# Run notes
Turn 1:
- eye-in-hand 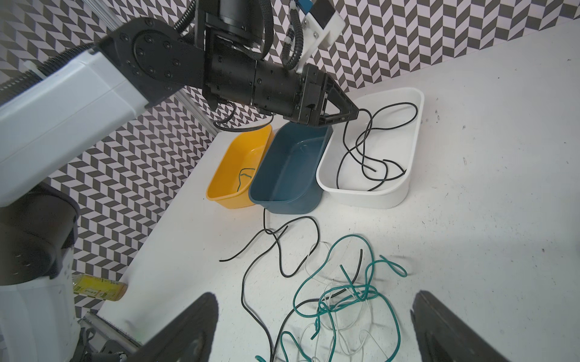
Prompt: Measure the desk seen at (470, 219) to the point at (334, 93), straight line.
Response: Estimated: 24.1cm.

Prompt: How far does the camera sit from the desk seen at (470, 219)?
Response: Roughly 27.0cm from the viewpoint.

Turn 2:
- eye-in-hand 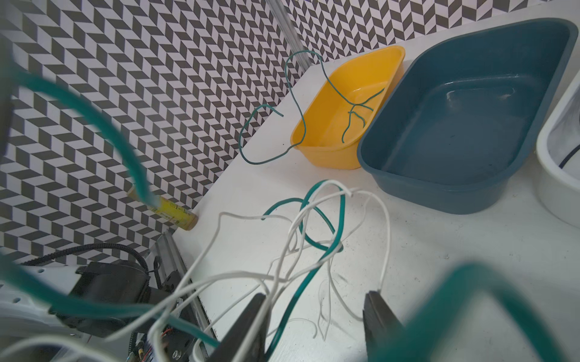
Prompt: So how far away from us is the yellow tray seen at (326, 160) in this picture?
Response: Its depth is about 37.9cm.

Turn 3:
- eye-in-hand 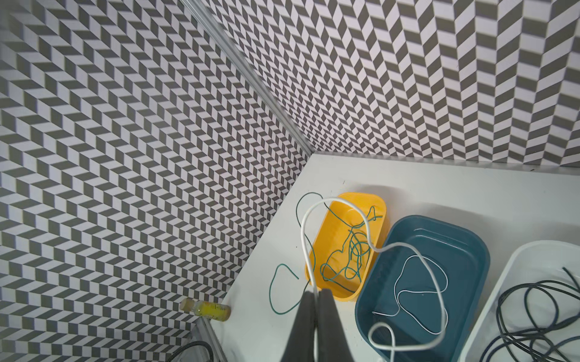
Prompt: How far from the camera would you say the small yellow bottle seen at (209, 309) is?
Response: 61.9cm from the camera.

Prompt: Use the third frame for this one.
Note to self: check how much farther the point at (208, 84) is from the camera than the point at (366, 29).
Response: About 25.6cm.

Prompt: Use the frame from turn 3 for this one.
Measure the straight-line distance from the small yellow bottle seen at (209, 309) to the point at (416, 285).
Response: Around 58.9cm.

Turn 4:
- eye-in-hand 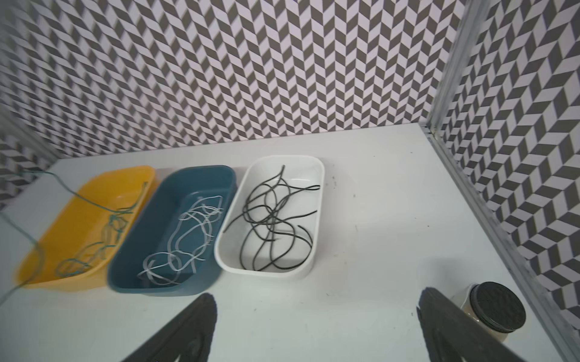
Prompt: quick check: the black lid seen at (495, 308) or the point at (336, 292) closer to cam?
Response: Going with the black lid seen at (495, 308).

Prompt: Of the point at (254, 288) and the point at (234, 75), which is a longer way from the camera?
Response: The point at (234, 75) is further away.

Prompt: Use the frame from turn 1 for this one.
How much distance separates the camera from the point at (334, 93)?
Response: I'd say 27.7cm.

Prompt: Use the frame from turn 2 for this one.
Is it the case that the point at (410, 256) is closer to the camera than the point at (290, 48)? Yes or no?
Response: yes

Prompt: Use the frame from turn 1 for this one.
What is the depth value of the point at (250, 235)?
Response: Approximately 49.0cm.

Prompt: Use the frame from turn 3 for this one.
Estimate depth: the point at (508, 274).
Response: Roughly 29.8cm.

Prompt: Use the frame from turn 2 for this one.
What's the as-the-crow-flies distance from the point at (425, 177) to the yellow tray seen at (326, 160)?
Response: Somewhere around 16.4cm.

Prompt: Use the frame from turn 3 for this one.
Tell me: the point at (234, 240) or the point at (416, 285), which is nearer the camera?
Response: It looks like the point at (416, 285) is nearer.

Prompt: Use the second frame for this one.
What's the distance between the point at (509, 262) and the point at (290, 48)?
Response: My estimate is 85.5cm.

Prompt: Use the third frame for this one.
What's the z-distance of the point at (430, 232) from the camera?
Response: Its depth is about 42.4cm.

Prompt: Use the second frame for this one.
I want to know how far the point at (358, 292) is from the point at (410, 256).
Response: Around 7.5cm, point to point.

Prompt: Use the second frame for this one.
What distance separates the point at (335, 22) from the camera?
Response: I'd estimate 62.1cm.

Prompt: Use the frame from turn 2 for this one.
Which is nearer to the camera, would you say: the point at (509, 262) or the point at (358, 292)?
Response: It's the point at (509, 262).

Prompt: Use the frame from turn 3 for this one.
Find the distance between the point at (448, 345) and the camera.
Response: It's roughly 33.3cm from the lens.

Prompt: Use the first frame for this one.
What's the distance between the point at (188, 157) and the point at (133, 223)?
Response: Just about 30.5cm.

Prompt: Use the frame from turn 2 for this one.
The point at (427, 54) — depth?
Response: The point at (427, 54) sits about 33.0cm away.

